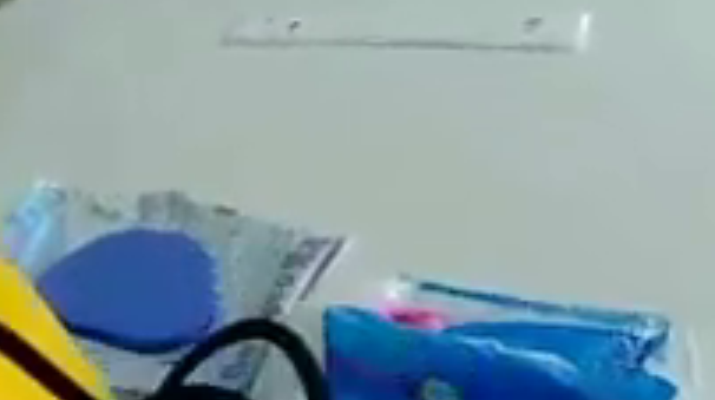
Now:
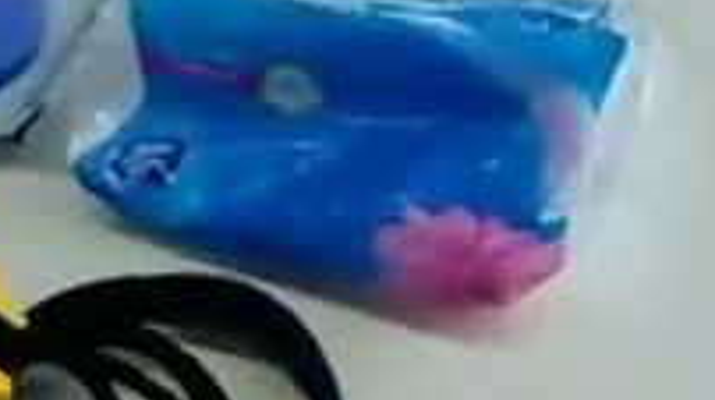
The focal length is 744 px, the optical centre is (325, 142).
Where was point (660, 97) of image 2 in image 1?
[697, 396]
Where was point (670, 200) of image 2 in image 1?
out of view
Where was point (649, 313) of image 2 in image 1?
out of view
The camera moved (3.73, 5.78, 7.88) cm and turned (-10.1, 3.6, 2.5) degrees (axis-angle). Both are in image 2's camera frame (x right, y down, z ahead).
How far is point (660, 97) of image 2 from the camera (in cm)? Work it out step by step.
Match in image 1: (697, 396)
Lens distortion: too large to triangulate
Depth ~ 18.7 cm
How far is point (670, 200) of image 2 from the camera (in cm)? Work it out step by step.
Match in image 1: out of view, so can't triangulate
Depth ~ 16.3 cm
